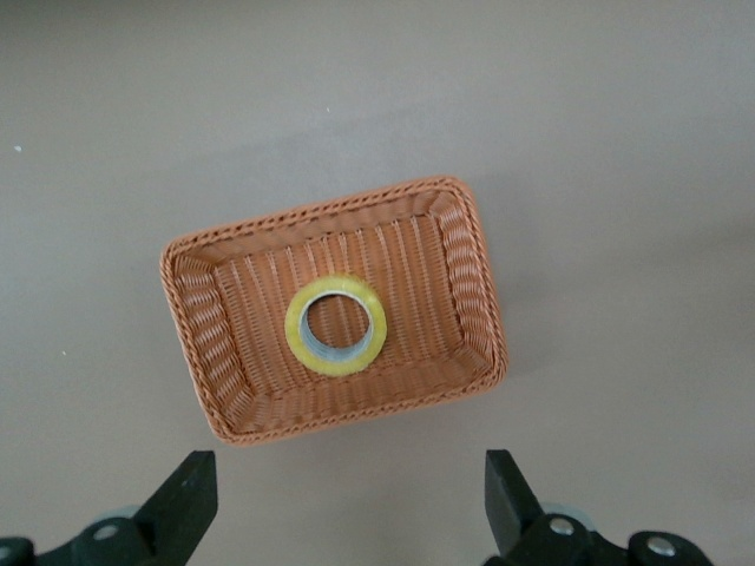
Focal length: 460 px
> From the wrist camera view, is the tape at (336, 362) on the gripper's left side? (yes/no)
yes
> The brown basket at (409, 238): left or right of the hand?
From what I can see, right.
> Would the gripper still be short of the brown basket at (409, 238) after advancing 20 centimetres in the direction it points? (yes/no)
yes
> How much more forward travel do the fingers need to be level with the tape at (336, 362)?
339 millimetres forward.
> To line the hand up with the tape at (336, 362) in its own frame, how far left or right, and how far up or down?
The sideways and vertical offset from the gripper's axis to the tape at (336, 362) is 39 millimetres left and 50 millimetres down.
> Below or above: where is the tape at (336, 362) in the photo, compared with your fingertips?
In the photo, the tape at (336, 362) is above the fingertips.
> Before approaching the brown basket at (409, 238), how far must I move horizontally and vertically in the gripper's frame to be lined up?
Move the gripper 43 millimetres right and 87 millimetres up.
